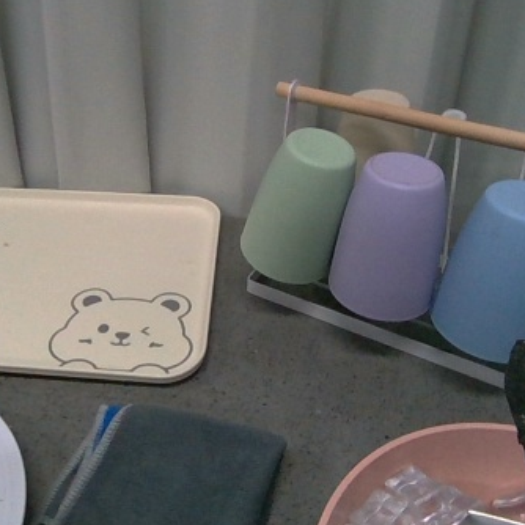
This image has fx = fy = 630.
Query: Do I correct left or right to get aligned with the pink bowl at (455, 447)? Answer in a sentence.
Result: Measured against the claw, the pink bowl at (455, 447) lies right.
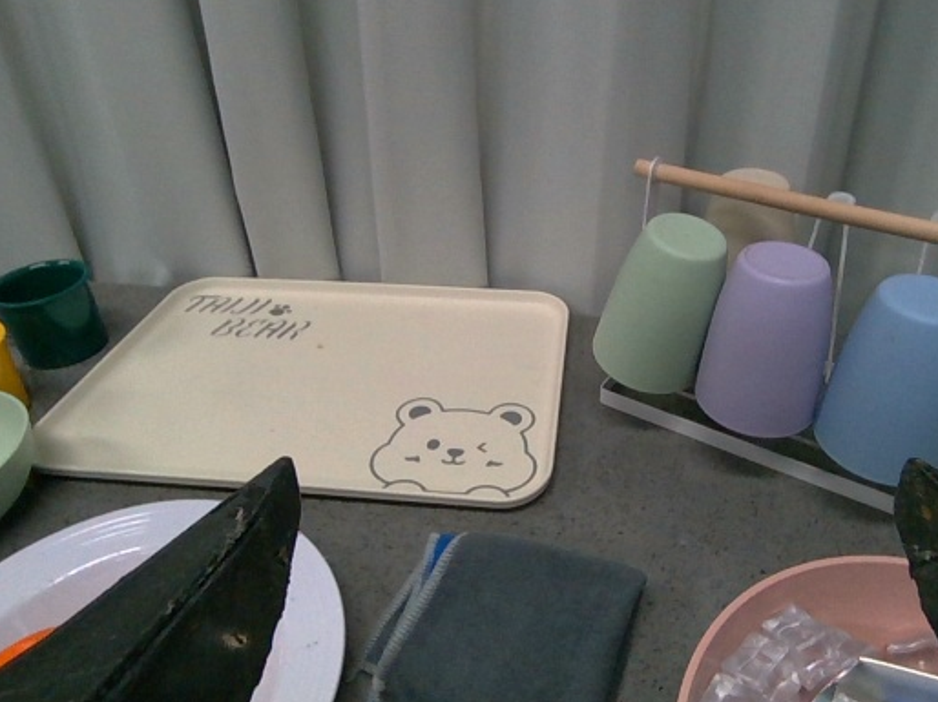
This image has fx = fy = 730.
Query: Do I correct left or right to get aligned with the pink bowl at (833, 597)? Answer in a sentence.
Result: Measured against the claw, the pink bowl at (833, 597) lies right.
